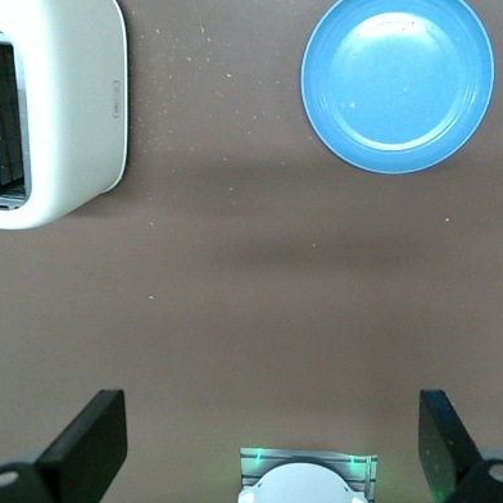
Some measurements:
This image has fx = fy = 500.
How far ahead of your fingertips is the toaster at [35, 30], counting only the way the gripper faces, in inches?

About 9.3 inches.

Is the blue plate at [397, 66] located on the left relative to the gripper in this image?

No.

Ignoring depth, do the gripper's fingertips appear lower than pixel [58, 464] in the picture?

No.

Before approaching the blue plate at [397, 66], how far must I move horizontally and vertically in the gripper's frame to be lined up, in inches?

4.2 inches right, then 7.3 inches up.

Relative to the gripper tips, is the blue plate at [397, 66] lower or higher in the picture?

Higher.

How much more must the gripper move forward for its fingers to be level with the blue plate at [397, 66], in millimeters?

About 381 millimeters.

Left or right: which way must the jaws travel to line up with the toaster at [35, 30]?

Left.

